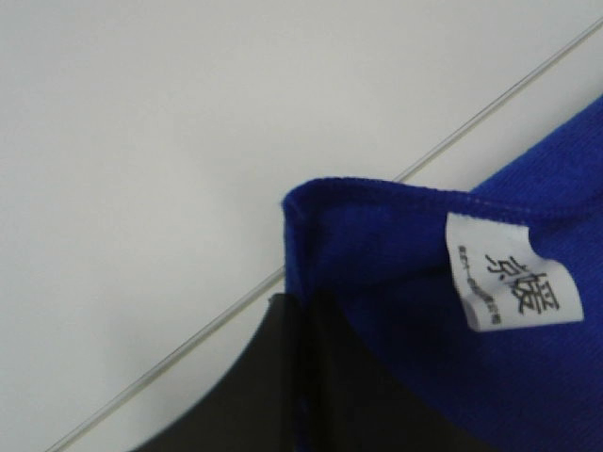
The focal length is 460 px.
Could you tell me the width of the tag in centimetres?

It measures about 3.5 cm.

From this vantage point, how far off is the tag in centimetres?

15.6 cm, roughly.

